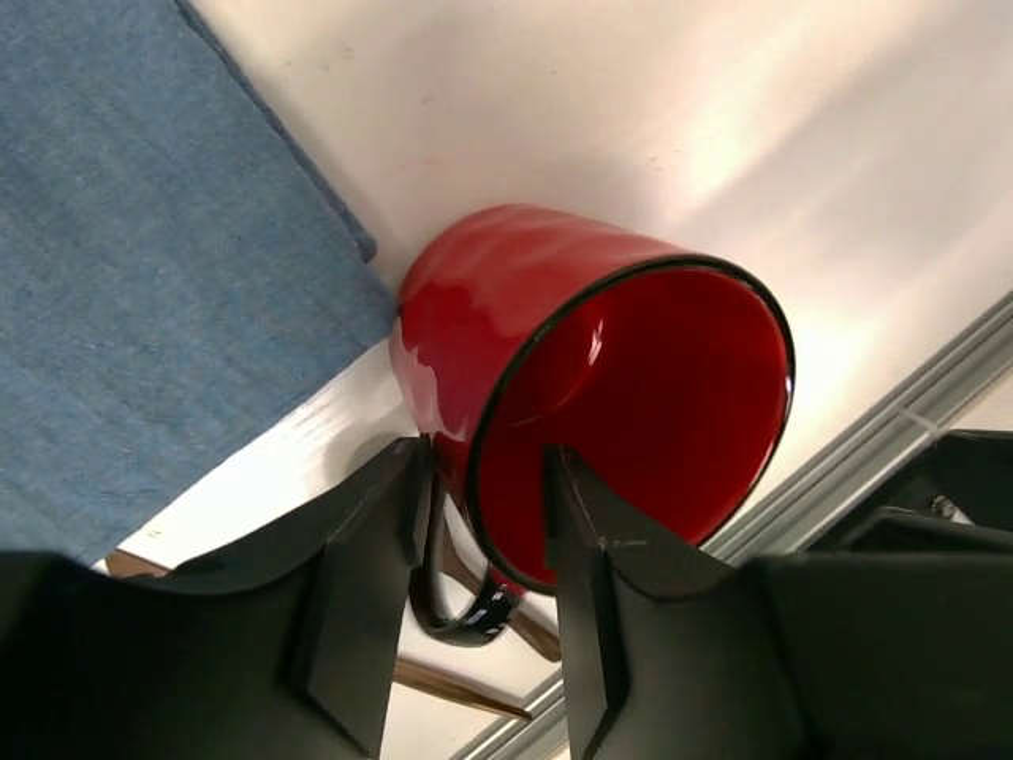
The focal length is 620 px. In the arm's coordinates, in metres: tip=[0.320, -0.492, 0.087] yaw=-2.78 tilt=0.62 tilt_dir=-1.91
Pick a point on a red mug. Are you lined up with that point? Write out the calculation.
Red mug: pixel (523, 285)
Where the gripper would land if lowered straight down: (404, 361)
Error right in the image ≈ 0.009 m
Error up in the image ≈ 0.040 m
Image right, in the arm's axes = (cos(yaw), sin(yaw)) = (cos(-2.78), sin(-2.78)) = (-0.935, -0.354)
Image up, in the arm's axes = (-sin(yaw), cos(yaw)) = (0.354, -0.935)
Move = error right × image right + error up × image up = 0.009 × (-0.935, -0.354) + 0.040 × (0.354, -0.935) = (0.006, -0.041) m
Target = tip + move = (0.320, -0.492) + (0.006, -0.041) = (0.326, -0.533) m
Length of the move = √(0.006² + (-0.041)²) = 0.041 m
Lined up (within 0.02 m)? 0.041 ≥ 0.02, so no
